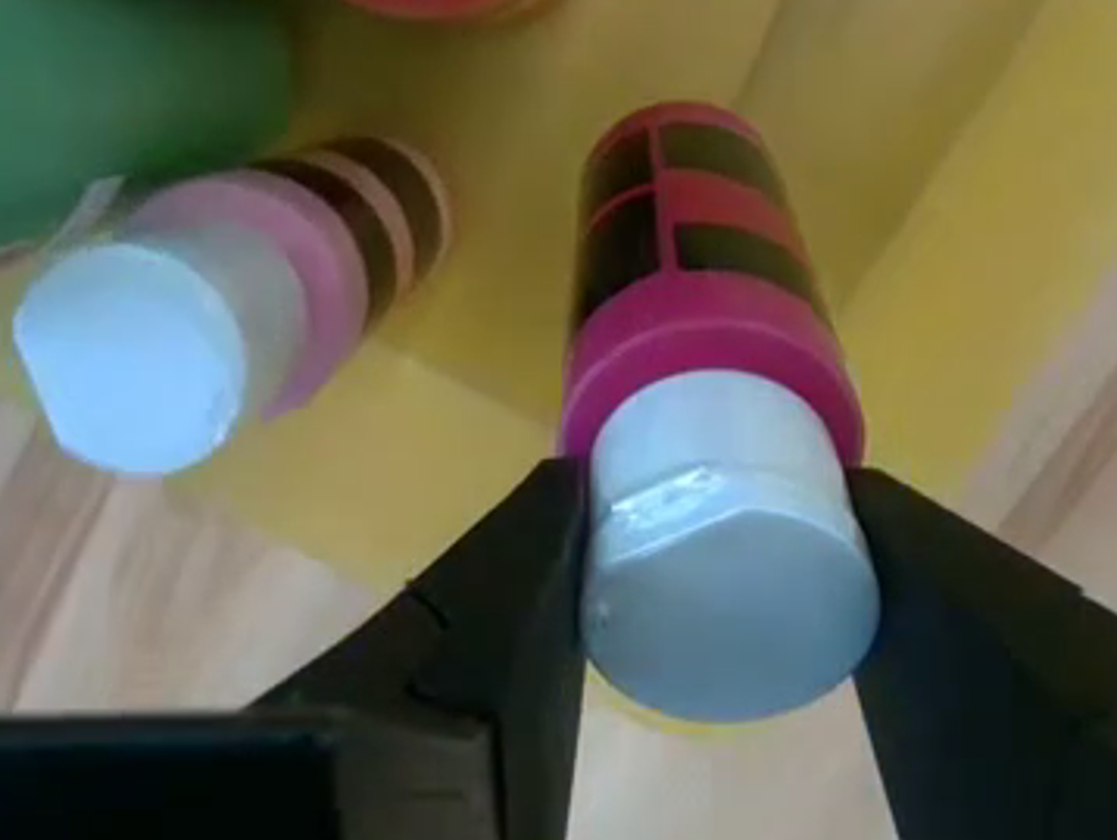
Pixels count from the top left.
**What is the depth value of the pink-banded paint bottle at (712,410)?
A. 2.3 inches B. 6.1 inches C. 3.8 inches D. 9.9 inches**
C

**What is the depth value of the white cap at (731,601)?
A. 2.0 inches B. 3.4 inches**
B

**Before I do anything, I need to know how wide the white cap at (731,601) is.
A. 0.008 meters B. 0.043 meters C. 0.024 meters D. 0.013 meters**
C

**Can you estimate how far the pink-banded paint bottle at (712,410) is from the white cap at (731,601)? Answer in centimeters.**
1.8 centimeters

